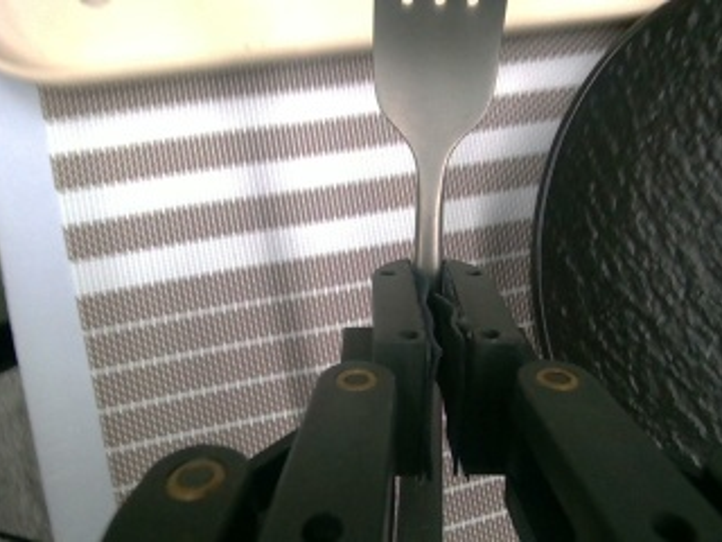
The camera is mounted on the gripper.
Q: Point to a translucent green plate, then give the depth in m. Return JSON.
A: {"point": null, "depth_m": null}
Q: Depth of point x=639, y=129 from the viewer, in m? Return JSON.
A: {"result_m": 0.163}
